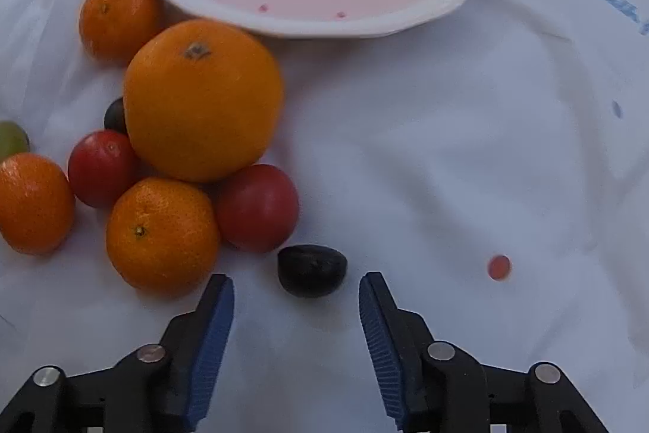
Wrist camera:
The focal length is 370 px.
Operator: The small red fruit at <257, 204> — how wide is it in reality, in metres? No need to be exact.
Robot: My estimate is 0.03 metres.
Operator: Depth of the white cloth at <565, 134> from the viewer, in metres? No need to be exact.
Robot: Approximately 0.15 metres.
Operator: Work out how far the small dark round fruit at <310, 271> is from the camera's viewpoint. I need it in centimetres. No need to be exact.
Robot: Roughly 12 centimetres.
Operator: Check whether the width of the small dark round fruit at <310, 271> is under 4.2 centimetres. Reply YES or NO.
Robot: YES.
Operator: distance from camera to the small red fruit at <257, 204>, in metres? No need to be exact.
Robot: Close to 0.13 metres.
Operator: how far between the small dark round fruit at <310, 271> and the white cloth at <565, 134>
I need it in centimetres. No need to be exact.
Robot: Looks like 14 centimetres.
